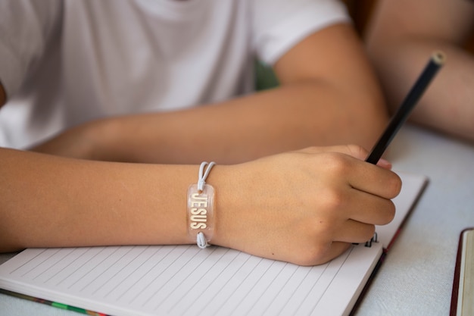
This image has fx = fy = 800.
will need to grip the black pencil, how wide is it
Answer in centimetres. 0.7 cm.
